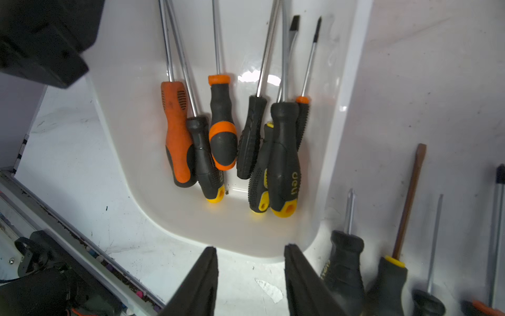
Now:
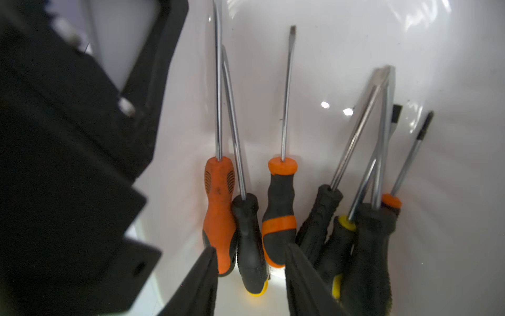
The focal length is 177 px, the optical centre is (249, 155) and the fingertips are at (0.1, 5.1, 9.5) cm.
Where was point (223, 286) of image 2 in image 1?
[187, 196]
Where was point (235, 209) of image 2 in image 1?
[188, 122]
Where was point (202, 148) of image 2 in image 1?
[159, 76]
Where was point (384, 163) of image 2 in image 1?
[287, 64]
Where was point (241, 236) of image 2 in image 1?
[195, 148]
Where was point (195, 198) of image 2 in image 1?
[156, 119]
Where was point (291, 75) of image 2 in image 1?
[218, 1]
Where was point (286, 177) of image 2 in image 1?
[222, 87]
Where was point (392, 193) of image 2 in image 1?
[303, 93]
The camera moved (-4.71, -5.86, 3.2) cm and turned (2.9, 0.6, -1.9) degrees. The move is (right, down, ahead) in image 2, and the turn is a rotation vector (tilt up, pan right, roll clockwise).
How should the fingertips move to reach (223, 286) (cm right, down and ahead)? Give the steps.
In image 1: (187, 196)
Lens distortion: small
With the camera's turn undone = (187, 196) rotated by (-2.9, -0.6, 1.9) degrees = (183, 204)
Parallax in y = 204 - 286 = -82 px
Pixels from centre = 204 - 155 = 49 px
Depth = (focal length * move down - pixels from centre * move ahead) / parallax = (177 * (-5.86) - 49 * 3.2) / (-82) = (-1037.22 - 156.8) / (-82) = -1194.02 / (-82) = 14.6 cm
Right of the camera ≈ -2.2 cm
Down from the camera ≈ 10.0 cm
Offset = (right, down, depth) - fingertips = (-2.2, 10.0, 14.6) - (0.1, 5.1, 9.5) = (-2.3, 4.9, 5.1) cm
If I closed now, would that point be between the fingertips? no
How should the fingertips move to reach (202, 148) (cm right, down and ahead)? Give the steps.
In image 1: (159, 76)
Lens distortion: small, but non-square pixels can throw off triangulation
Estimated depth ≈ 12.9 cm
Right of the camera = (x - centre x) * depth / focal length = (202 - 249) * 12.9 / 177 = -3.4 cm
Down from the camera = (y - centre y) * depth / focal length = (148 - 155) * 12.9 / 177 = -0.5 cm
Offset = (right, down, depth) - fingertips = (-3.4, -0.5, 12.9) - (0.1, 5.1, 9.5) = (-3.5, -5.6, 3.4) cm
If I closed now, would that point be between the fingertips? no
